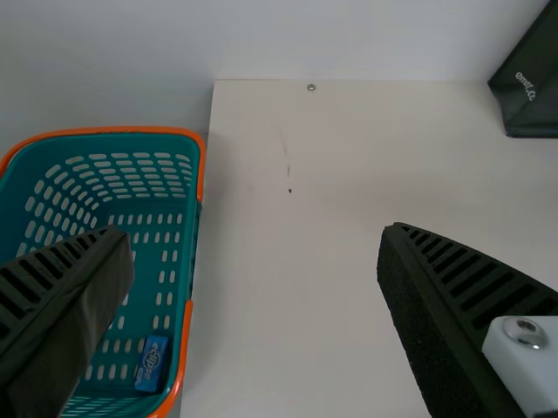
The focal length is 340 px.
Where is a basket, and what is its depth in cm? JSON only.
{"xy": [72, 182], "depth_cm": 54.9}
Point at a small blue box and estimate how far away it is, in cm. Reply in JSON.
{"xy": [152, 360], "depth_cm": 50.0}
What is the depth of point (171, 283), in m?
0.575
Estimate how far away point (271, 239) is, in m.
0.466
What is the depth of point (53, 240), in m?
0.508
